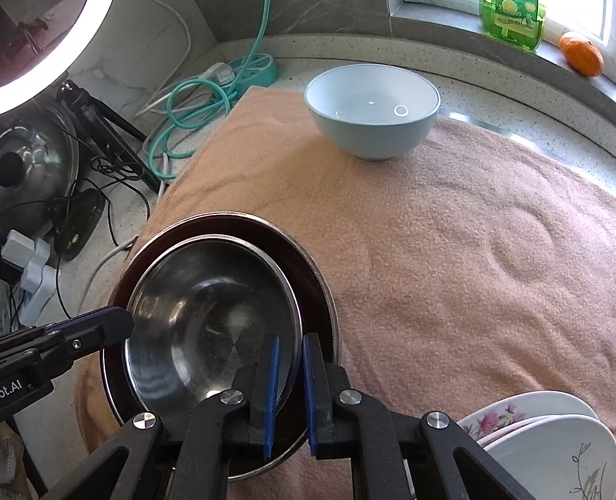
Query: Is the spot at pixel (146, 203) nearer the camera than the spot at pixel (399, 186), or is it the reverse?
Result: The spot at pixel (399, 186)
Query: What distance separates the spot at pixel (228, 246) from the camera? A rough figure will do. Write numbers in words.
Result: Fifteen centimetres
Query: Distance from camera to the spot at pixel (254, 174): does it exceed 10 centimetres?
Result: Yes
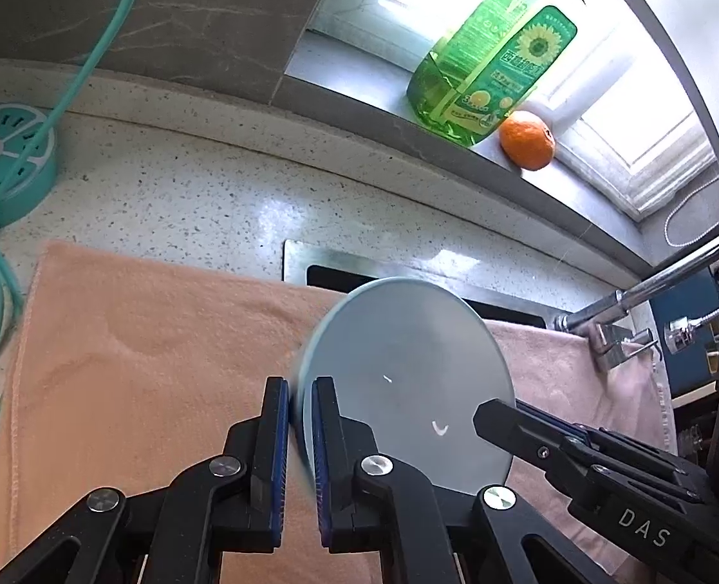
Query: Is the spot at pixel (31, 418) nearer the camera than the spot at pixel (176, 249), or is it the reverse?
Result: The spot at pixel (31, 418)
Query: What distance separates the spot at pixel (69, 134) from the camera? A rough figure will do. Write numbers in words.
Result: Twenty-six centimetres
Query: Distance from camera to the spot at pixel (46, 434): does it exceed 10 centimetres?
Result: Yes
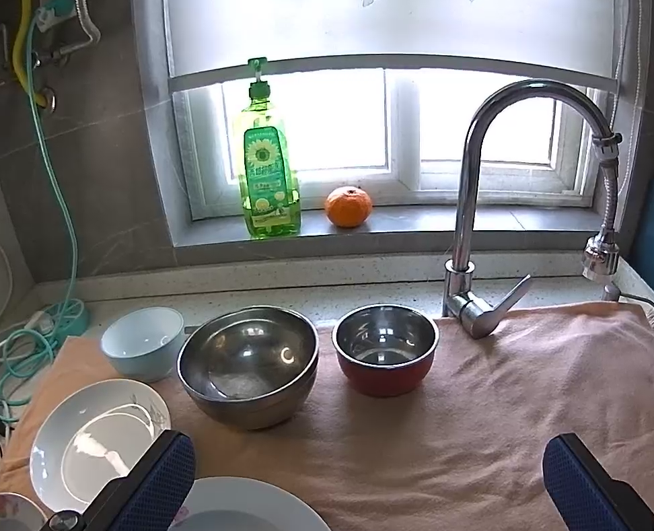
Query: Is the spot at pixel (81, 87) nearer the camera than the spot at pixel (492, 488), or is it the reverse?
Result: The spot at pixel (492, 488)
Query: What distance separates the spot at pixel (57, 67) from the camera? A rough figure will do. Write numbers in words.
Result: Fifty-two centimetres
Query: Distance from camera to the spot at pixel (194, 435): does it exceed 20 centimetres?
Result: Yes
